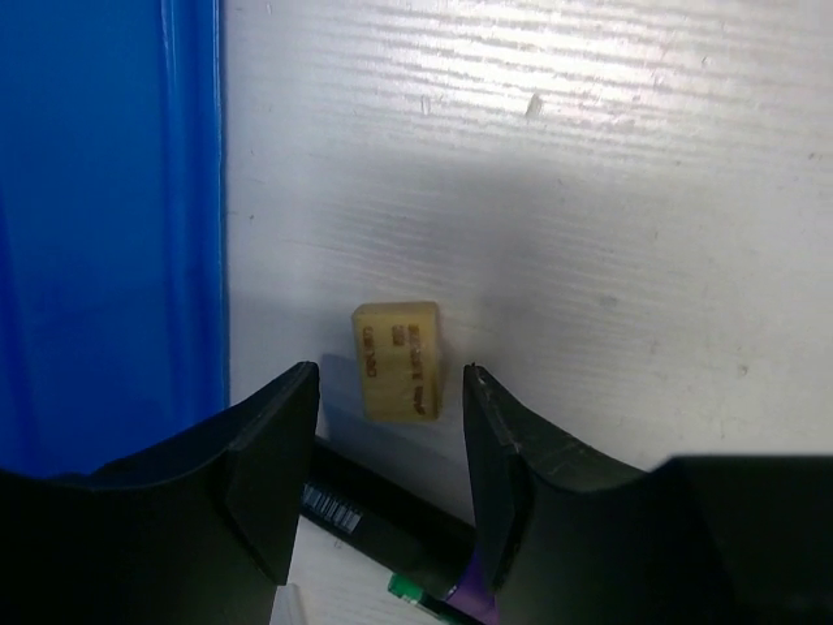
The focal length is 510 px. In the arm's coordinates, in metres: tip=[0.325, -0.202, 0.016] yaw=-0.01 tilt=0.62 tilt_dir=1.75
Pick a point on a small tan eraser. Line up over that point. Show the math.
Small tan eraser: pixel (398, 360)
Where the gripper would land: (388, 375)
Offset right in the picture ≈ 0.004 m
Offset up in the picture ≈ 0.007 m
Picture right, in the arm's axes = (cos(yaw), sin(yaw)) = (cos(-0.01), sin(-0.01)) = (1.000, -0.010)
Picture up, in the arm's axes = (-sin(yaw), cos(yaw)) = (0.010, 1.000)
Move = offset right · picture right + offset up · picture up = 0.004 · (1.000, -0.010) + 0.007 · (0.010, 1.000) = (0.004, 0.007) m
Target = tip + move = (0.325, -0.202) + (0.004, 0.007) = (0.329, -0.195) m
Length of the move = √(0.004² + 0.007²) = 0.008 m
Already lined up (within 0.02 m)? 0.008 < 0.02, so yes
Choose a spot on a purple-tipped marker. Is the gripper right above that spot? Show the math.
Purple-tipped marker: pixel (391, 527)
Where the gripper would land: (388, 375)
Offset right in the picture ≈ 0.000 m
Offset up in the picture ≈ -0.048 m
Picture right, in the arm's axes = (cos(yaw), sin(yaw)) = (cos(-0.01), sin(-0.01)) = (1.000, -0.010)
Picture up, in the arm's axes = (-sin(yaw), cos(yaw)) = (0.010, 1.000)
Move = offset right · picture right + offset up · picture up = 0.000 · (1.000, -0.010) + (-0.048) · (0.010, 1.000) = (0.000, -0.048) m
Target = tip + move = (0.325, -0.202) + (0.000, -0.048) = (0.325, -0.250) m
Length of the move = √(0.000² + (-0.048)²) = 0.048 m
Lined up (within 0.02 m)? 0.048 ≥ 0.02, so no
